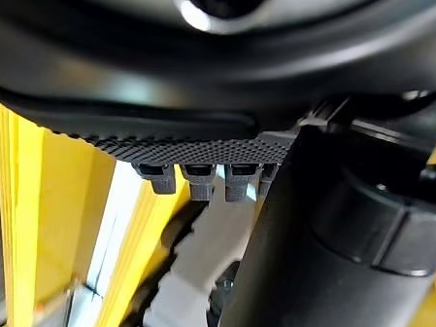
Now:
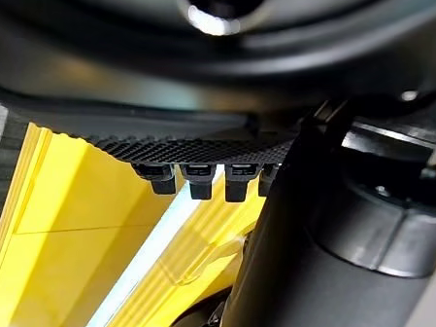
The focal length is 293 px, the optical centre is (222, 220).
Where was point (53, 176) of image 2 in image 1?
[29, 153]
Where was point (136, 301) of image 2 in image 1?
[132, 223]
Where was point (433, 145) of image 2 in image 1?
on the gripper
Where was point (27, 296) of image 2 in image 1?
[42, 251]
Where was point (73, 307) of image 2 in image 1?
[78, 250]
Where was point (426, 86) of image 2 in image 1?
on the gripper
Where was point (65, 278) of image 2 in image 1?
[65, 230]
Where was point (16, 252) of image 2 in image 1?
[22, 220]
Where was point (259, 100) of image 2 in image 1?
on the gripper
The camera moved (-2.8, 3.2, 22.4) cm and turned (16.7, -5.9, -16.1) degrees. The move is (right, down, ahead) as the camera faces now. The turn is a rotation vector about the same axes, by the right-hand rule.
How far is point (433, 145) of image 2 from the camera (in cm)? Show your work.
In image 1: it moves with the camera, so can't triangulate
Estimated depth ≈ 5.1 cm
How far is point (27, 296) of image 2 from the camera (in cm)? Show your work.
In image 1: (42, 251)
Lens distortion: small
Without the rotation = (42, 251) rotated by (-16.7, 5.9, 16.1) degrees = (60, 288)
Shift in x = 60 - 27 = 33 px
Pixels from centre = 60 - 222 = -162 px
Depth = (focal length · move right - pixels from centre · move ahead) / shift = (293 · (-2.8) - (-162) · 22.4) / 33 = (-820.4 - (-3628.8)) / 33 = 2808.4 / 33 = 85.1 cm
